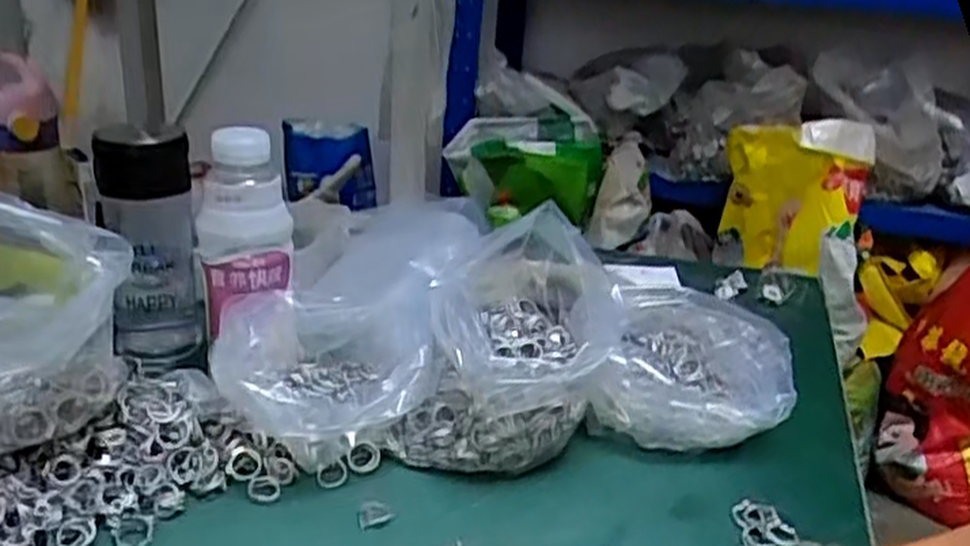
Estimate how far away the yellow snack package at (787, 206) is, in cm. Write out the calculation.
Opposite edges: (726, 156), (875, 156)
Real size ~ 29.1 cm
Size in pixels = 875 - 726 = 149 px
Focal length ~ 860 px
Distance = focal length * real size / size in pixels = 860 * 29.1 / 149 = 168.0 cm
